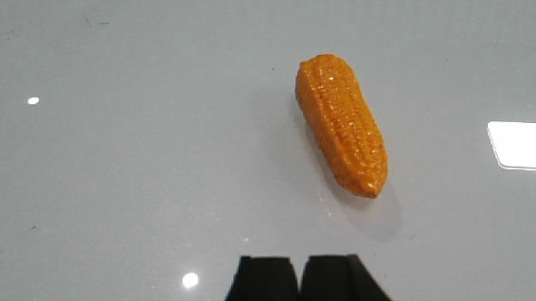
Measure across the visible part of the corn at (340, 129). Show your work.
Physical size ≈ 4.0 cm
Opposite edges: (316, 140), (371, 115)
Size in pixels = √((371 − 316)² + (140 − 115)²) = 60 px
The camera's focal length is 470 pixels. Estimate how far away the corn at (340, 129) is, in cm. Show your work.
Distance = focal length × physical size ÷ size in pixels = 470 × 4.0 ÷ 60 = 31.3 cm
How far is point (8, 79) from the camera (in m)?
0.404
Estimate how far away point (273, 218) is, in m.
0.294
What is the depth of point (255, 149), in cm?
34.1
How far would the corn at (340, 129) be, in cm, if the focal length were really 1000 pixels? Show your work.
Distance = focal length × physical size ÷ size in pixels = 1000 × 4.0 ÷ 60 = 66.7 cm
